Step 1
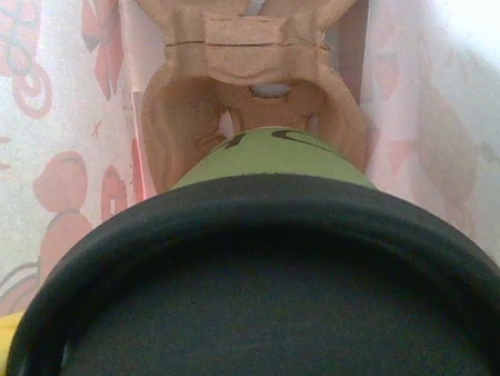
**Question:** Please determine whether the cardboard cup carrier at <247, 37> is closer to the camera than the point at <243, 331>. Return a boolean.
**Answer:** false

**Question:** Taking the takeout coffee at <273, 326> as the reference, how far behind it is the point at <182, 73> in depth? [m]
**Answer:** 0.109m

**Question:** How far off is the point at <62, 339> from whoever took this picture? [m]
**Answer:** 0.069m

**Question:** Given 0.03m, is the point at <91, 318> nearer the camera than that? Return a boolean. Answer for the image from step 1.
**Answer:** false

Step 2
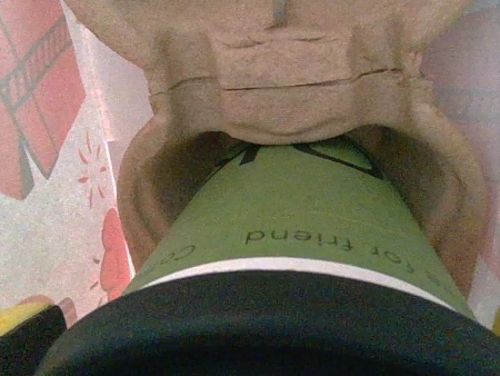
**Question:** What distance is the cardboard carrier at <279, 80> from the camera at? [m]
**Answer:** 0.109m

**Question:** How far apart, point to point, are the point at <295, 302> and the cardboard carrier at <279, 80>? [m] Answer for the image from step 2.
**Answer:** 0.064m

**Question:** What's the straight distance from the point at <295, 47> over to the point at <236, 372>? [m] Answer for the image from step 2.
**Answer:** 0.077m

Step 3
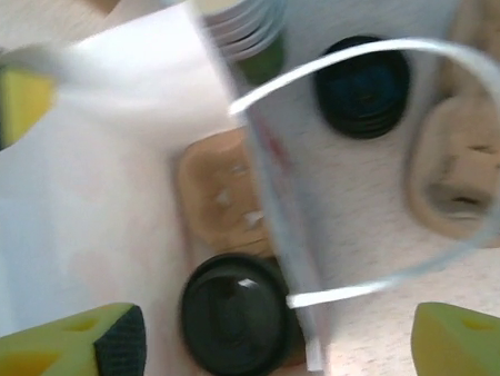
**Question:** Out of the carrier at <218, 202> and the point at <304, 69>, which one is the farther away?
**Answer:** the carrier at <218, 202>

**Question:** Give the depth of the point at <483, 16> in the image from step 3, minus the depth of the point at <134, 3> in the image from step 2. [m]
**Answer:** 0.225m

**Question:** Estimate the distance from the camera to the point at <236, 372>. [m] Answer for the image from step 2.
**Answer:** 0.058m

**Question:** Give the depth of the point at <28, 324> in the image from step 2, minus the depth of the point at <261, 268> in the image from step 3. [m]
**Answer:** -0.220m

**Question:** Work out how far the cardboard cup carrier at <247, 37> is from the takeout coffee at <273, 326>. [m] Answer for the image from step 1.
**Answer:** 0.124m

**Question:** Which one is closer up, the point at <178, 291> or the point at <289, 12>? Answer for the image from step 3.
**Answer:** the point at <178, 291>

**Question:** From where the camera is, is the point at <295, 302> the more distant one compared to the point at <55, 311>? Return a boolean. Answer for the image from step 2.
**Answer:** false

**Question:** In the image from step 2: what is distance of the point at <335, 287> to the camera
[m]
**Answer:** 0.063m

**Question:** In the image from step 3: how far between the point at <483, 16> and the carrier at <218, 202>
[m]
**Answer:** 0.284m

